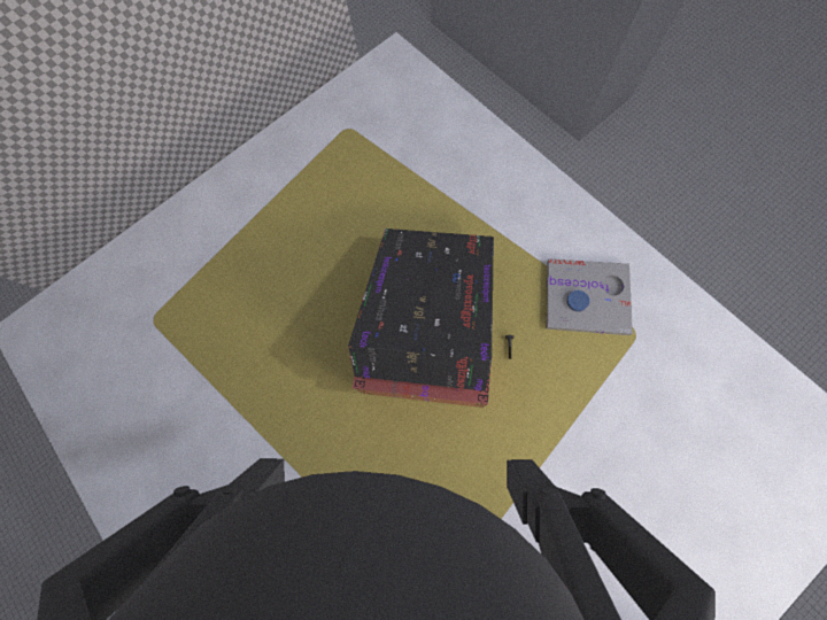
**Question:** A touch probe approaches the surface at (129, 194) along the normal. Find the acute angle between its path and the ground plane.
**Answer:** 0 deg

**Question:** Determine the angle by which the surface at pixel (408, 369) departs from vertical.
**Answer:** 27 deg

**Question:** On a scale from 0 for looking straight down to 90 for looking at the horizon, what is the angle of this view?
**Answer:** 17 deg

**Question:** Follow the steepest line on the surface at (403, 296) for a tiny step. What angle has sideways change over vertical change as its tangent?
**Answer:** 63 deg

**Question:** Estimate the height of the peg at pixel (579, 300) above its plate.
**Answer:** 0.6 cm

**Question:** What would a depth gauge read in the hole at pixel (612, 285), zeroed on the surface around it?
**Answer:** 0.7 cm

